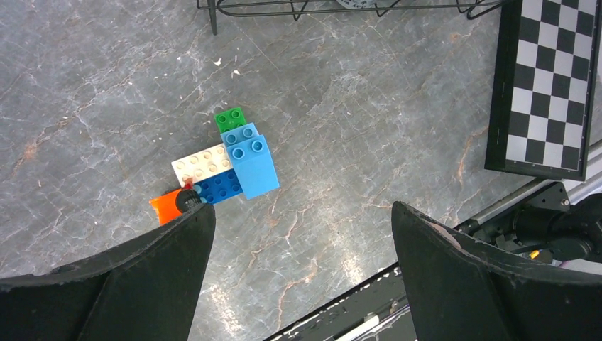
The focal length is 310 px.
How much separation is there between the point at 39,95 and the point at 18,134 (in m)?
0.048

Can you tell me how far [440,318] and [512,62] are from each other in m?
0.491

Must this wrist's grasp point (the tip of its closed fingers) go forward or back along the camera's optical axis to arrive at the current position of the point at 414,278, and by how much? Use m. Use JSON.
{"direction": "back", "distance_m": 0.032}

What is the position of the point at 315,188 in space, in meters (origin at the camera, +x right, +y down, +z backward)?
(0.013, 0.023, -0.416)

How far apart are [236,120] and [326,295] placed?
0.263 m

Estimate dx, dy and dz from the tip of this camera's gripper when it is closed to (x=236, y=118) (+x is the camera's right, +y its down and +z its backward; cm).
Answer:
(-7.7, -7.9, -20.0)

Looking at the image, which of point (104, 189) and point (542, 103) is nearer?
point (104, 189)

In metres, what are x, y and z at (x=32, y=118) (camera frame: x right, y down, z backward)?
(-0.304, -0.059, -0.337)

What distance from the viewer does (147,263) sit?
0.085 m

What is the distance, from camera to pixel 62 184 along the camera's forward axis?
34.5 cm

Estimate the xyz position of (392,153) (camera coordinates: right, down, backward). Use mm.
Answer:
(125, -26, -443)

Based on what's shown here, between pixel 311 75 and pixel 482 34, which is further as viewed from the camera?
pixel 482 34

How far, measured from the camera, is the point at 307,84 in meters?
0.412

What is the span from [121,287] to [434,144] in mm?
459

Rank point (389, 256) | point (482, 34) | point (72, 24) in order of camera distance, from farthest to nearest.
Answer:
1. point (482, 34)
2. point (389, 256)
3. point (72, 24)

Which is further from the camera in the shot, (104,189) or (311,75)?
(311,75)

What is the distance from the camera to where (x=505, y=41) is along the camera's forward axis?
0.469m

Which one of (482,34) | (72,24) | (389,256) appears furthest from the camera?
(482,34)

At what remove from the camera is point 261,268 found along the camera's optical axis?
40.0 centimetres

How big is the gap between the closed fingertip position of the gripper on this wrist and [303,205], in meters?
0.265

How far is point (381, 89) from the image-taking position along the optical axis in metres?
0.437

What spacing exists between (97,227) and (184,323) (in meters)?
0.314

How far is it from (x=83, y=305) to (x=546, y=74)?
1.967 ft

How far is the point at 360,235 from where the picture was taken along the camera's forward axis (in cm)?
43.3

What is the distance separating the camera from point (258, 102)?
0.396m

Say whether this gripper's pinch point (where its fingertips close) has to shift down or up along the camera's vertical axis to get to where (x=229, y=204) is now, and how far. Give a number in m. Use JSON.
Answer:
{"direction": "down", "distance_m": 0.024}

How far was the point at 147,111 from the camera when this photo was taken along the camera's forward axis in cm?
36.5
